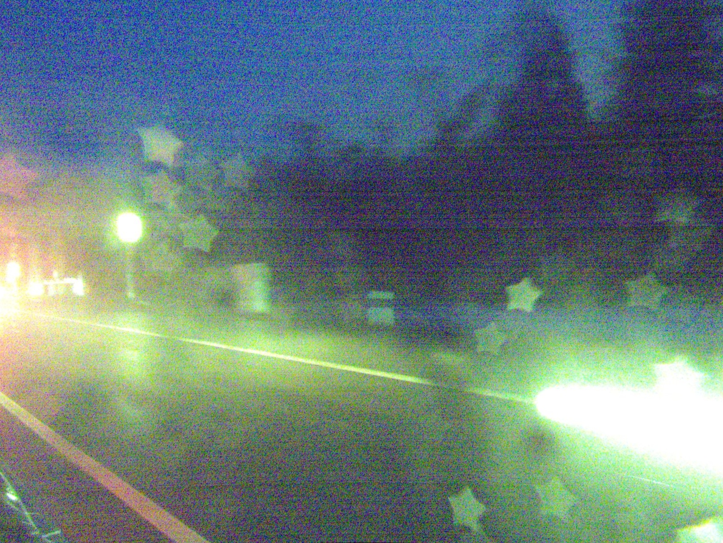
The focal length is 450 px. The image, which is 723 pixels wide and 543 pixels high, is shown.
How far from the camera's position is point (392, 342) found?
18183 mm

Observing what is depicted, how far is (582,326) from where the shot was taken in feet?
39.9

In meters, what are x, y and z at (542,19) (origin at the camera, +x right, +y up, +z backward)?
(0.44, 0.59, -1.08)

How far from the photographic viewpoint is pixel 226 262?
85.2ft

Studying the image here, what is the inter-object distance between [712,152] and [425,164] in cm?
1814

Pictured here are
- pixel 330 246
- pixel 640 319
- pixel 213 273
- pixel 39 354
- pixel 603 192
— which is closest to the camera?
pixel 39 354

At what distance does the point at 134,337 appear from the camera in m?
11.3

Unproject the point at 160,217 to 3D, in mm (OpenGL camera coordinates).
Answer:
(-17455, 4523, -39613)

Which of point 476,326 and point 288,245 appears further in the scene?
point 288,245

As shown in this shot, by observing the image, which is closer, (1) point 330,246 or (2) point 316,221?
(1) point 330,246

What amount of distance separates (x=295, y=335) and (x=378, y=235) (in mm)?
9855

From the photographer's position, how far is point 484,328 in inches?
493

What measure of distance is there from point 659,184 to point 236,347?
1639 centimetres

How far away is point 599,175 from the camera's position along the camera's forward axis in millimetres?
16996

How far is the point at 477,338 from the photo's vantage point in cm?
1026

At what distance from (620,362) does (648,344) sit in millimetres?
3524

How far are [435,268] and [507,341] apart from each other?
25.2 feet

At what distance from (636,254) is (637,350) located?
687cm

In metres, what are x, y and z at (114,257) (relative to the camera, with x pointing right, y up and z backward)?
(-29.23, 1.62, -54.10)

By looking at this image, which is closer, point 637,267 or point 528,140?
point 528,140

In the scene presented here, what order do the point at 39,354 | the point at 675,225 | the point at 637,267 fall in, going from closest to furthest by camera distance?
the point at 39,354 → the point at 675,225 → the point at 637,267

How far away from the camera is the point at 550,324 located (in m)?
12.7

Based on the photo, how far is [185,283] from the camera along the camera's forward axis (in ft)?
94.5
